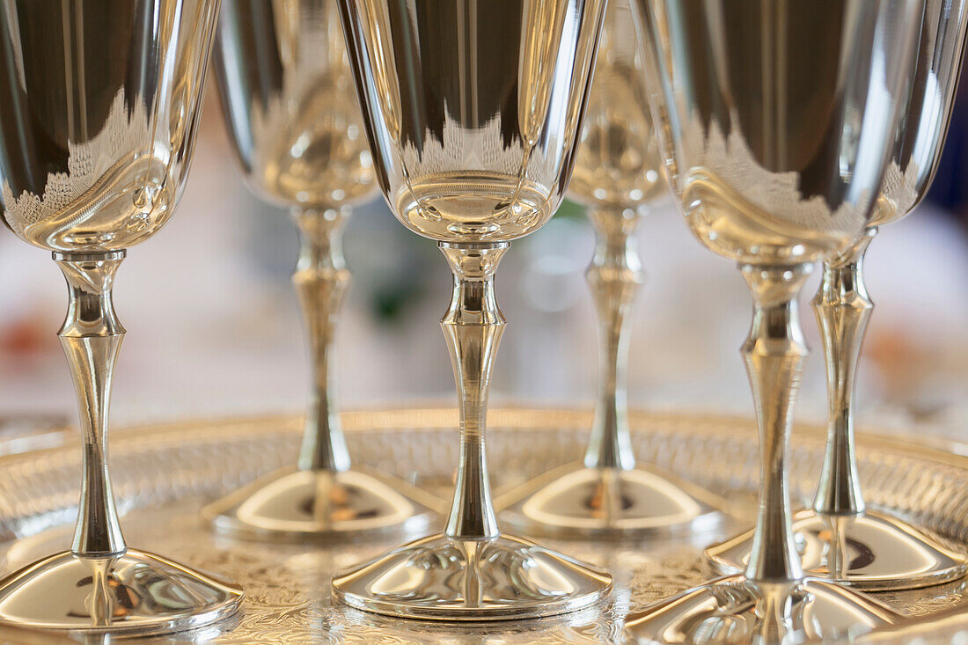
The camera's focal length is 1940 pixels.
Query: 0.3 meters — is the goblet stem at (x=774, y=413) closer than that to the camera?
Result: no
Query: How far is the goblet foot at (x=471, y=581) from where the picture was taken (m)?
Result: 0.453 meters
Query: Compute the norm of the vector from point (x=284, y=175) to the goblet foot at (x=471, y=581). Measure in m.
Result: 0.161 meters
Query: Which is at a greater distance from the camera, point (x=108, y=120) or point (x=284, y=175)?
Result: point (x=284, y=175)
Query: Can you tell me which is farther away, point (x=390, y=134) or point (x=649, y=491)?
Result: point (x=649, y=491)
